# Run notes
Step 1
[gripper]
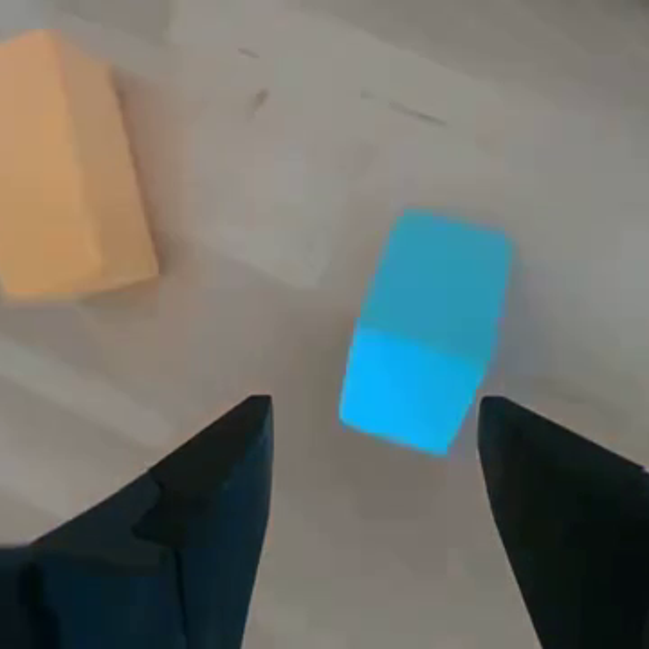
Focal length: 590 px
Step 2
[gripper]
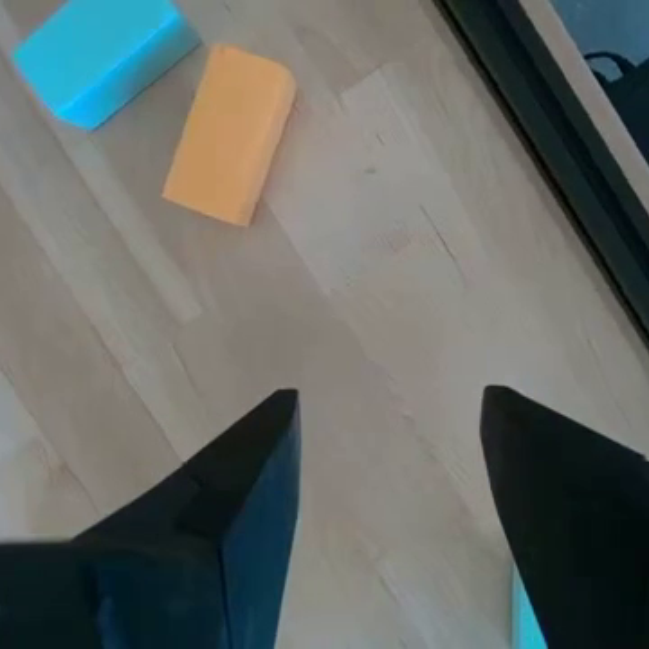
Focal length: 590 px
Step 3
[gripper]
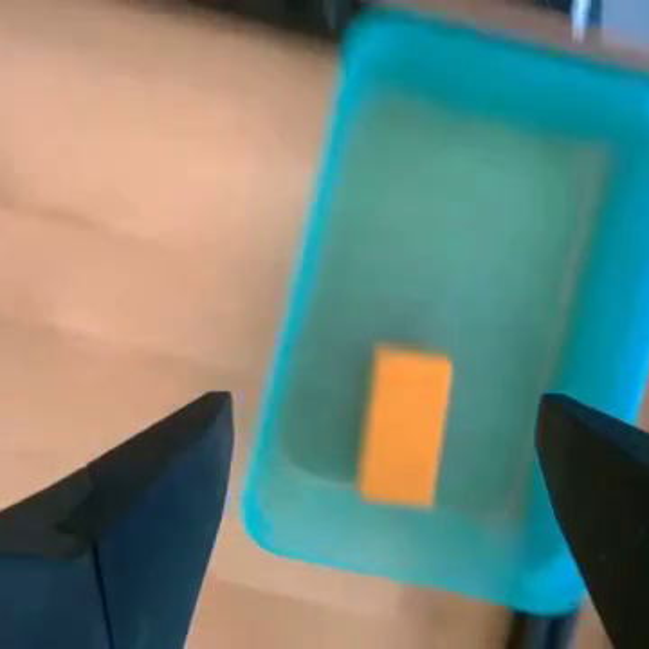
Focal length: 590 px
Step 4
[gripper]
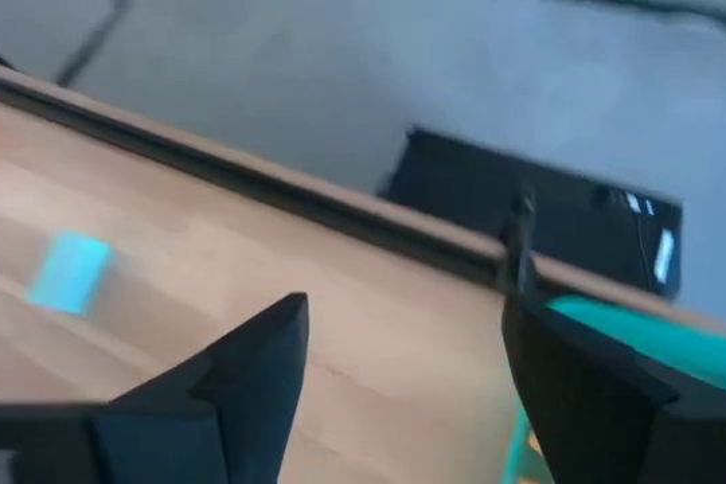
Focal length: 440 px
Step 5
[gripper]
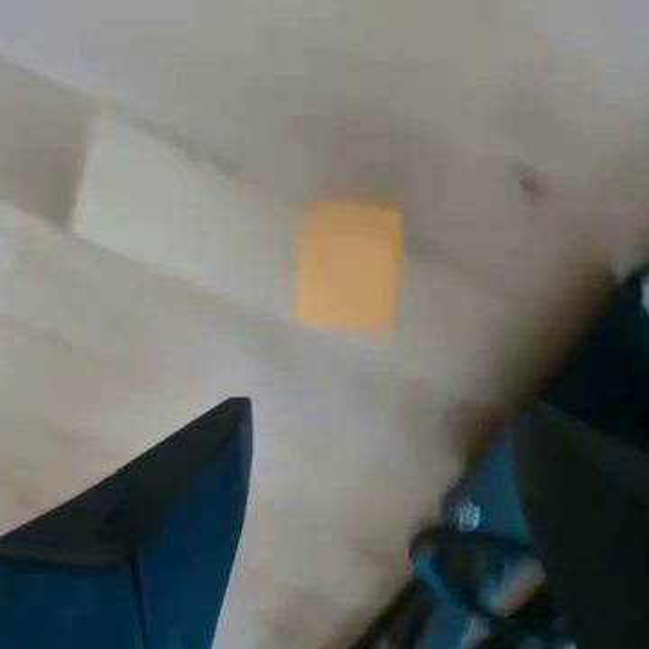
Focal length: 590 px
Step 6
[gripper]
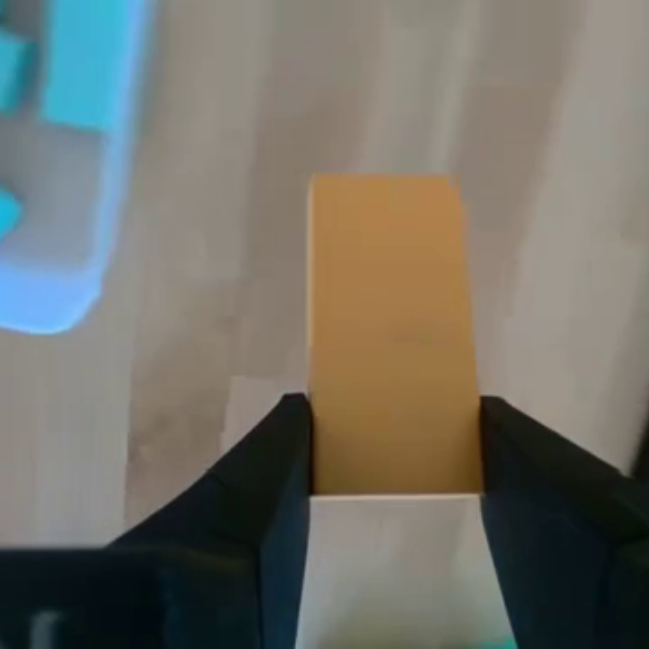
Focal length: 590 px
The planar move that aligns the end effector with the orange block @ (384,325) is 0.1 centimetres to the left and 1.9 centimetres up.
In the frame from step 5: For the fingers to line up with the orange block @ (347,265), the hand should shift 0.6 centimetres to the left.
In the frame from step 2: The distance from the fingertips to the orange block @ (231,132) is 14.6 centimetres.
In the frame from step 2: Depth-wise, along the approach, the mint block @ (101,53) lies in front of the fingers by 14.2 centimetres.
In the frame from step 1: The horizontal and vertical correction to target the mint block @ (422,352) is 0.8 centimetres to the right and 0.8 centimetres up.
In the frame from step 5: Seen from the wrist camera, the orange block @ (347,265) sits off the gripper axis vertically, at 1.1 centimetres up.
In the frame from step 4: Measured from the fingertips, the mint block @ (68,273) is 34.8 centimetres away.
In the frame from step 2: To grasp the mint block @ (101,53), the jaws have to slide left.
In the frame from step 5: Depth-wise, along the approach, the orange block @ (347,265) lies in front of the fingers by 7.2 centimetres.
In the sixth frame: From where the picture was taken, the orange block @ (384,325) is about 10.3 centimetres away.
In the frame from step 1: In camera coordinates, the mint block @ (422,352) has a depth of 11.9 centimetres.
